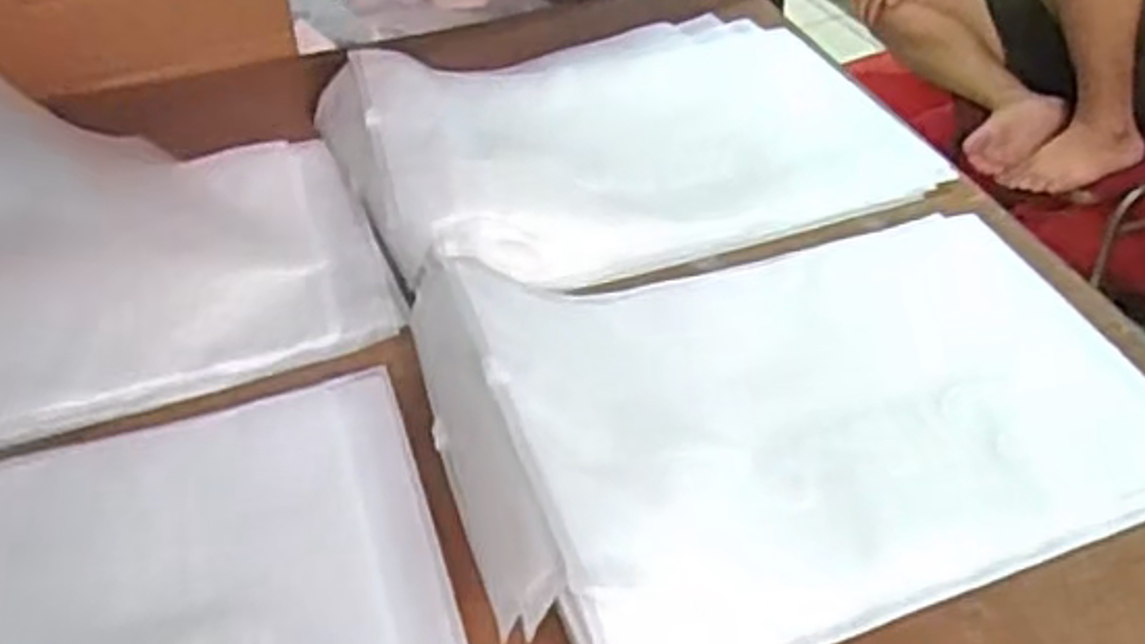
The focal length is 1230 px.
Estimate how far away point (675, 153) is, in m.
0.626
